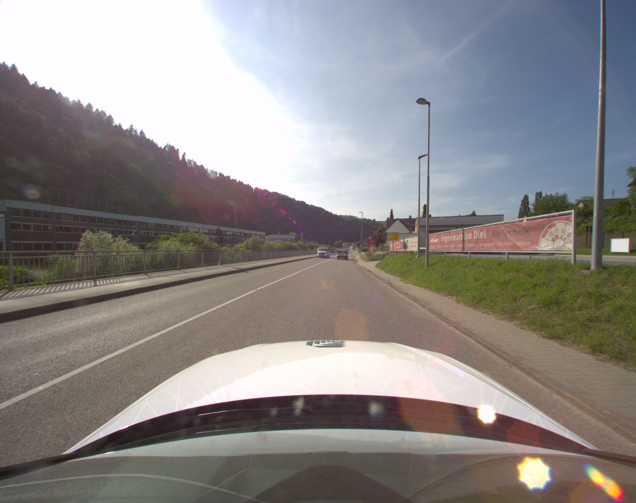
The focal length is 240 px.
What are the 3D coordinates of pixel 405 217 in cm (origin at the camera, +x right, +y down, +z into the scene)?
(2587, -999, 7446)

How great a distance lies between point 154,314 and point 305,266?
1497 cm

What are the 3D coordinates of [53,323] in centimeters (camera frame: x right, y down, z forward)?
(-528, 143, 468)

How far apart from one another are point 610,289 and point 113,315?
9428 millimetres

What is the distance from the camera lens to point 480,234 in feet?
29.8

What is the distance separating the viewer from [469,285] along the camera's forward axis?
6947 mm

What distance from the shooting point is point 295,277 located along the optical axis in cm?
1254

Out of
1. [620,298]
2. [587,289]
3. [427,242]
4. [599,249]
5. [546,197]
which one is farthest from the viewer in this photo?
[546,197]

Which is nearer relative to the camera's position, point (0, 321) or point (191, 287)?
point (0, 321)

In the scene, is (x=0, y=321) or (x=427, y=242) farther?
(x=427, y=242)

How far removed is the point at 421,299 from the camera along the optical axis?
22.3 feet

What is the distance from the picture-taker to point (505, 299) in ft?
17.8

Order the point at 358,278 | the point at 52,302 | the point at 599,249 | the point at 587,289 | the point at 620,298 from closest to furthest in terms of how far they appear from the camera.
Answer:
1. the point at 620,298
2. the point at 587,289
3. the point at 599,249
4. the point at 52,302
5. the point at 358,278

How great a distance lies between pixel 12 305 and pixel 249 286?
19.1ft

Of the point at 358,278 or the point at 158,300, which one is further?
the point at 358,278

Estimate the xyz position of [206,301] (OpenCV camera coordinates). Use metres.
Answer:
(-3.28, 1.42, 6.71)

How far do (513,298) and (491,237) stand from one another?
12.9 ft

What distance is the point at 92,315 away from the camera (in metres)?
5.19

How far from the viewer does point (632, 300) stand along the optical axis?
3508 millimetres

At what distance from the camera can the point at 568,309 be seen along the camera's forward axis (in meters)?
4.09

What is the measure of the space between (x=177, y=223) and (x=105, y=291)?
271ft

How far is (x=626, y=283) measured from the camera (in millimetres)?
3852

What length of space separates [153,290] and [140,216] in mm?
72808
